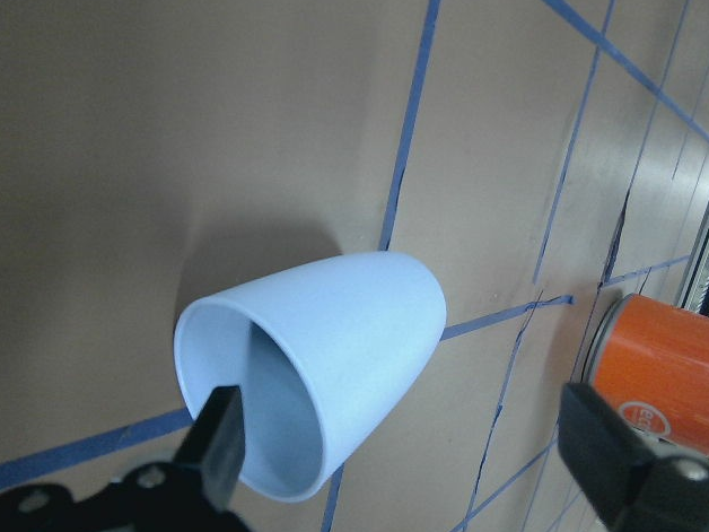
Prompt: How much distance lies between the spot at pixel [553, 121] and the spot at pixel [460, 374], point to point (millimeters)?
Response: ~215 mm.

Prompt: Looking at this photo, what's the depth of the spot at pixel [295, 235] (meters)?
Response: ~0.242 m.

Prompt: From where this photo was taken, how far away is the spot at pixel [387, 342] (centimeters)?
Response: ~19.7 cm.

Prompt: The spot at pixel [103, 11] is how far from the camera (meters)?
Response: ~0.156 m.

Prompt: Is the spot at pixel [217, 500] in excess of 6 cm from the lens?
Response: Yes.

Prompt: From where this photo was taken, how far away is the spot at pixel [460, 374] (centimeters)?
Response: ~42.7 cm.

